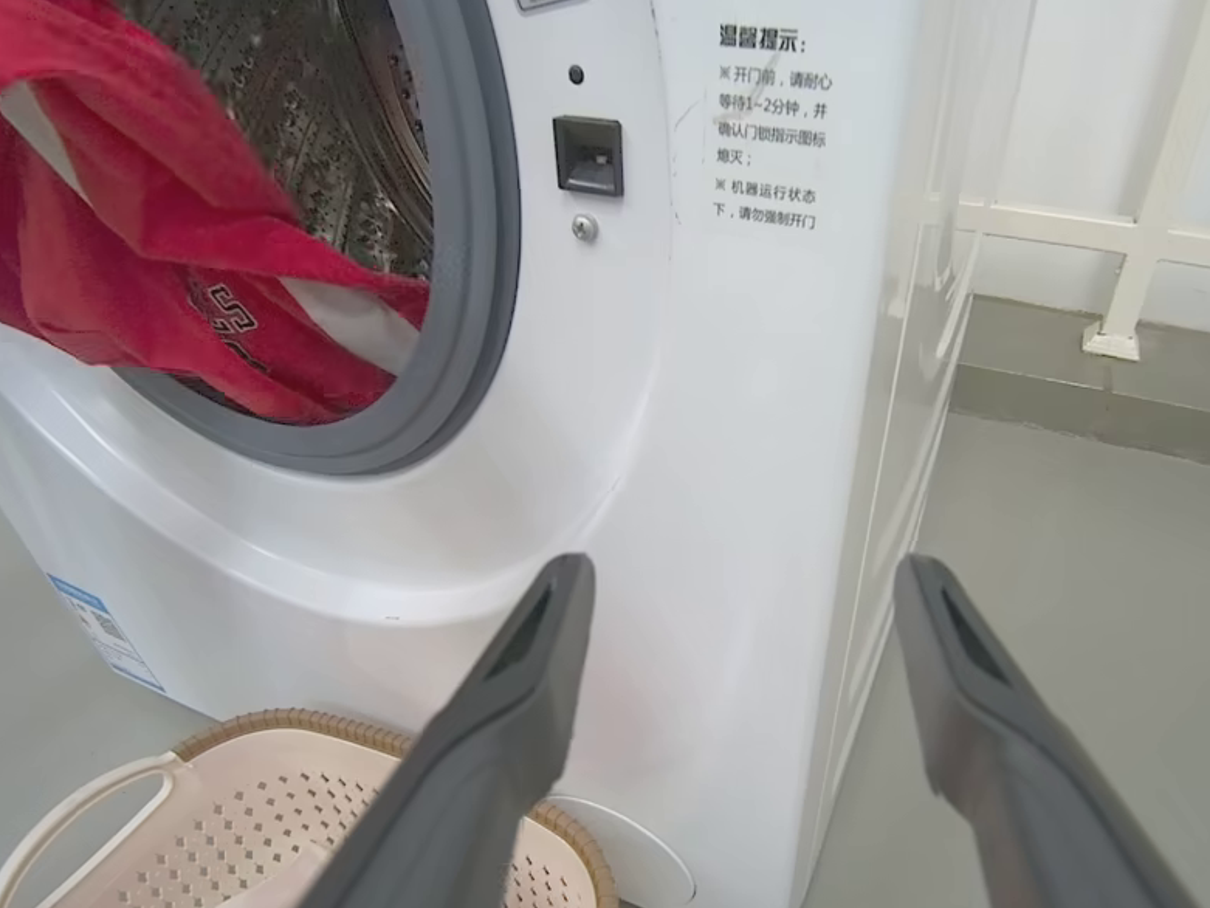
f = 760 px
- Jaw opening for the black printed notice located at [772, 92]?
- 3.2 cm
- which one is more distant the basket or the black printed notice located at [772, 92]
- the basket
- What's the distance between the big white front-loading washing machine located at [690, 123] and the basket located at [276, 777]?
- 45.4 cm
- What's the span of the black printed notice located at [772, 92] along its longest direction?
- 4.8 cm
